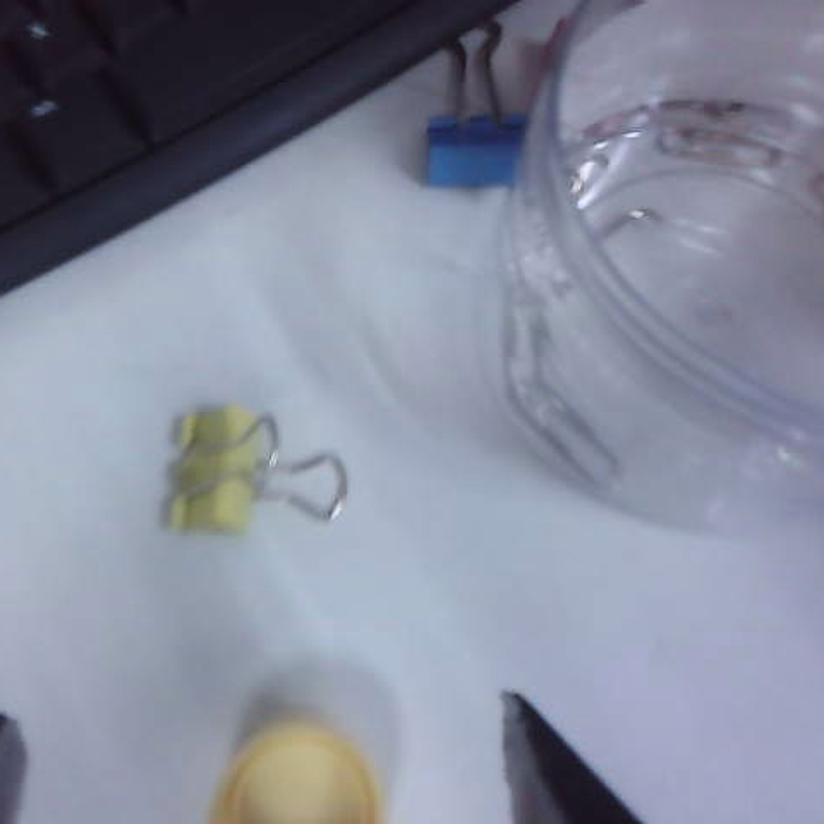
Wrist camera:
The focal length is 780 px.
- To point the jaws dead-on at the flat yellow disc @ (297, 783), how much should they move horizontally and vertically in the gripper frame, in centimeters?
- right: 0.2 cm, down: 5.6 cm
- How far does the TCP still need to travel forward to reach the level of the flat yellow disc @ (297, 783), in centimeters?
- 3.3 cm
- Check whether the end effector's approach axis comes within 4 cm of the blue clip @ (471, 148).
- no
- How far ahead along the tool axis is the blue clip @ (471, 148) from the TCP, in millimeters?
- 130 mm
